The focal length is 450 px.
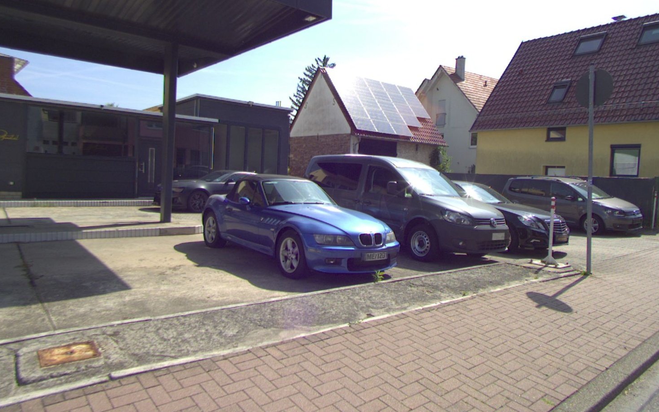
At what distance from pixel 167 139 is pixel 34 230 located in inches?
451

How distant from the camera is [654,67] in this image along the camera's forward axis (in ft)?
61.2

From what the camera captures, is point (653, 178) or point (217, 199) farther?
point (653, 178)

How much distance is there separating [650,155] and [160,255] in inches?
719

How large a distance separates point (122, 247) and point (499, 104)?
20.2 metres

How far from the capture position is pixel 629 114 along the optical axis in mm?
17887

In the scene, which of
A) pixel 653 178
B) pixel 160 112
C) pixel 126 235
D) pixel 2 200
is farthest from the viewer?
pixel 160 112

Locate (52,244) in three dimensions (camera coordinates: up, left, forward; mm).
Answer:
(-595, 4434, 7131)

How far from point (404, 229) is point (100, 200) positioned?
35.3ft

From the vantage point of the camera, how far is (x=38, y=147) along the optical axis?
52.6ft

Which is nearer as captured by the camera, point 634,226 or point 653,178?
point 634,226

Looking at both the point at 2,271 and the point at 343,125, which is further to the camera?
the point at 343,125

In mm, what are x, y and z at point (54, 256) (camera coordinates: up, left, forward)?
(-683, 3913, 6348)

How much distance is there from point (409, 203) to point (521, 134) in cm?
1636

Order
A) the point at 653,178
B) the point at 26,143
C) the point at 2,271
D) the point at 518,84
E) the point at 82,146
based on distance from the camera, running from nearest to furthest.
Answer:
the point at 2,271
the point at 653,178
the point at 26,143
the point at 82,146
the point at 518,84

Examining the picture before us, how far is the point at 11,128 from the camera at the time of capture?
1547cm

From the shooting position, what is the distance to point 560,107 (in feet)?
66.8

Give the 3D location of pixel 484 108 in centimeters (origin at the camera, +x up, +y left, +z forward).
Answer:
(487, -799, 2303)

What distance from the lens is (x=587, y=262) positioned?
8330mm

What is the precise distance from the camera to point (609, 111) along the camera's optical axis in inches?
728

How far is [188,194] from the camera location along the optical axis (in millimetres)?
7455

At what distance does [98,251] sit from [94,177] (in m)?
8.71

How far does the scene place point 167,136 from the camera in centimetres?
1841
